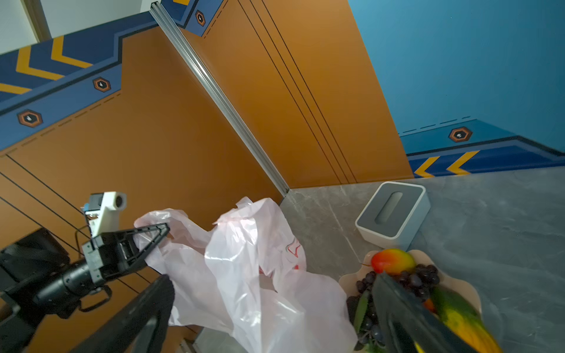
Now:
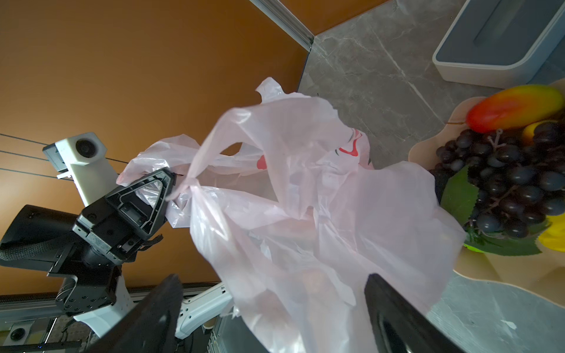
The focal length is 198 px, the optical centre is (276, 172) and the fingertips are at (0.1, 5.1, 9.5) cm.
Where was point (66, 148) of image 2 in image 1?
[110, 196]
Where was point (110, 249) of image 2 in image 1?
[100, 267]
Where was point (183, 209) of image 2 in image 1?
[163, 255]
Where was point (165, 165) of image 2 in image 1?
[168, 221]
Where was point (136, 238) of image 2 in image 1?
[115, 271]
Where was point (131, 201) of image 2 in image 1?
[129, 240]
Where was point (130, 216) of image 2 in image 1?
[123, 250]
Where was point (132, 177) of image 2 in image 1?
[142, 224]
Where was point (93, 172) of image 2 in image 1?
[111, 217]
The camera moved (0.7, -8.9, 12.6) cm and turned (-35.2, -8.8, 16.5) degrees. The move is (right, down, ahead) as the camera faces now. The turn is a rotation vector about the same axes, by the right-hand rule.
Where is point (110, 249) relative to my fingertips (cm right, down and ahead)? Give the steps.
In image 1: (100, 267)
Lens distortion: small
Without the rotation = (100, 267) rotated by (35.2, 8.8, -16.5) degrees = (177, 169)
Disparity in y = 169 − 249 = -80 px
Pixels from centre = 169 − 172 = -3 px
Depth = (focal length × move down − pixels from centre × move ahead) / disparity = (198 × (-8.9) − (-3) × 12.6) / (-80) = (-1762.2 − (-37.8)) / (-80) = -1724.4 / (-80) = 21.6 cm
Right of the camera ≈ -18.2 cm
Down from the camera ≈ 7.8 cm
From the fingertips = (right, down, depth) − fingertips = (-18.2, 7.8, 21.6) − (0.1, 5.1, 9.5) = (-18.3, 2.7, 12.1) cm
Between the fingers? no
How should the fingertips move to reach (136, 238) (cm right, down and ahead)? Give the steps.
In image 1: (115, 271)
Lens distortion: small
Without the rotation = (115, 271) rotated by (35.2, 8.8, -16.5) degrees = (188, 169)
Disparity in y = 169 − 238 = -69 px
Pixels from centre = 169 − 172 = -3 px
Depth = (focal length × move down − pixels from centre × move ahead) / disparity = (198 × (-8.9) − (-3) × 12.6) / (-69) = (-1762.2 − (-37.8)) / (-69) = -1724.4 / (-69) = 25.0 cm
Right of the camera ≈ -17.7 cm
Down from the camera ≈ 7.8 cm
From the fingertips = (right, down, depth) − fingertips = (-17.7, 7.8, 25.0) − (0.1, 5.1, 9.5) = (-17.8, 2.7, 15.5) cm
Between the fingers? no
